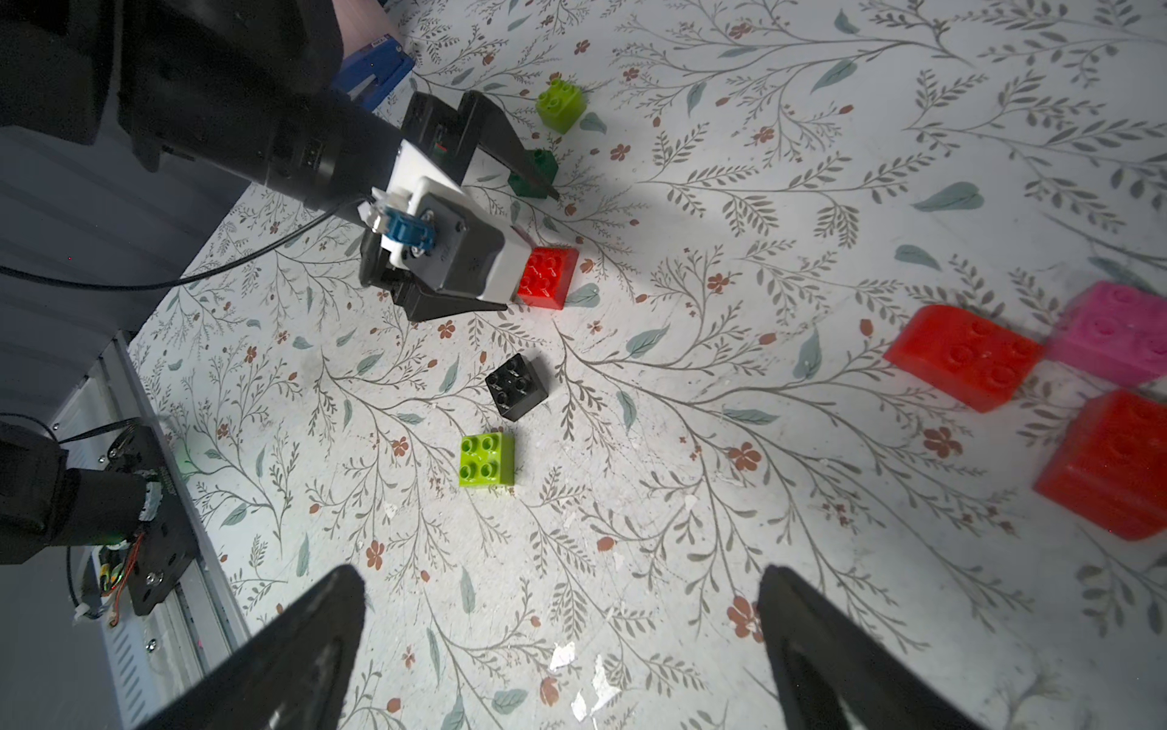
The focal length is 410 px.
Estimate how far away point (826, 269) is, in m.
0.251
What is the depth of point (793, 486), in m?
0.221
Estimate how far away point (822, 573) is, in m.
0.205
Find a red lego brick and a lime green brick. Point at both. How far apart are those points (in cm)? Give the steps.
Red lego brick: pixel (962, 353), depth ≈ 19.5 cm
Lime green brick: pixel (488, 449), depth ≈ 27.0 cm
Gap across the image ≈ 24.8 cm
Depth gap = 27.0 − 19.5 = 7.5 cm
Straight-line distance = √(gap across the image² + depth gap²) = √(24.8² + 7.5²) = 25.9 cm
